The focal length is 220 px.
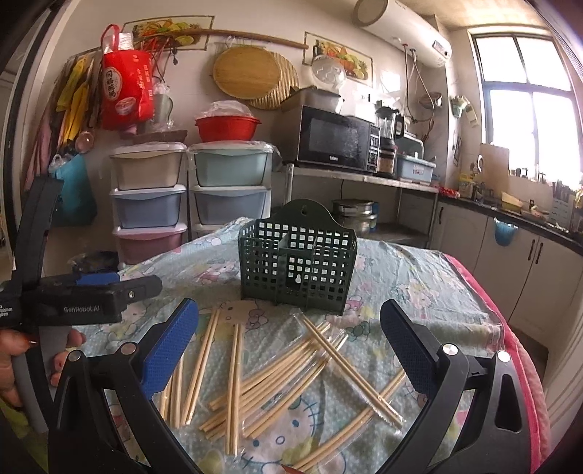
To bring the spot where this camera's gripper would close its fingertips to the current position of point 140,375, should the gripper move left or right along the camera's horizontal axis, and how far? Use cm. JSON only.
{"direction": "left", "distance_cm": 5.3}

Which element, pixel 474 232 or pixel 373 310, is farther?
pixel 474 232

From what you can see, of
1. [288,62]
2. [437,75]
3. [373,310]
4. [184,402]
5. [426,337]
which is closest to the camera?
[426,337]

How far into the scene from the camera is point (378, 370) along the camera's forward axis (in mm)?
220

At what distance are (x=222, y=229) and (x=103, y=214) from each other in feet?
2.747

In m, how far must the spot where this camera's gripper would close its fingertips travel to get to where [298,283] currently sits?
0.219

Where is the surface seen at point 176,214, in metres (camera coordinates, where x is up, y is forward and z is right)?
(0.107, 0.843, -0.468)

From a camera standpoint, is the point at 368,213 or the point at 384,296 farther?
the point at 368,213

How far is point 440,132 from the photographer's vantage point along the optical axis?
1.425 meters

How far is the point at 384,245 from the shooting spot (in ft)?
2.193

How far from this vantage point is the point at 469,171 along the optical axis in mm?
1447

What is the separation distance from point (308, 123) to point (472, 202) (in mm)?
1179

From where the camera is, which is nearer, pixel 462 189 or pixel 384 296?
pixel 384 296

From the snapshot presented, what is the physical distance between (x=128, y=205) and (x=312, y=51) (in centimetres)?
138.3

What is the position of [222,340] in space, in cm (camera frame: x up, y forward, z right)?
(-12.9, 26.0, -8.6)

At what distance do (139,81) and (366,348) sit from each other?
3.914 feet

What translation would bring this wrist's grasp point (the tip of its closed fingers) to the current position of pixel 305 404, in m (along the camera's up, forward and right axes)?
(-0.126, 0.048, 0.015)

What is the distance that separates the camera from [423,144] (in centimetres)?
158.3

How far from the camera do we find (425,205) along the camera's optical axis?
145.3cm

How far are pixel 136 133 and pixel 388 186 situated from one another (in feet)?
5.717

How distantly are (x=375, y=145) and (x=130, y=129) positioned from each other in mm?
1260

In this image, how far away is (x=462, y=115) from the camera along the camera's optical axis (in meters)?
1.366

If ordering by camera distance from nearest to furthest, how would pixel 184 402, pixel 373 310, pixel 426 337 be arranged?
pixel 426 337, pixel 184 402, pixel 373 310

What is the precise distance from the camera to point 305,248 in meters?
0.387

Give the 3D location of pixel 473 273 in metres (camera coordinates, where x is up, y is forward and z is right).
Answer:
(-0.226, 1.114, 1.232)

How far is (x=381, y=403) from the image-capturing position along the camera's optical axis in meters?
0.166

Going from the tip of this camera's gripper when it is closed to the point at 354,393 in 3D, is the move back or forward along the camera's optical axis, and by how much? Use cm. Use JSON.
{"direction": "forward", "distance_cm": 6.1}
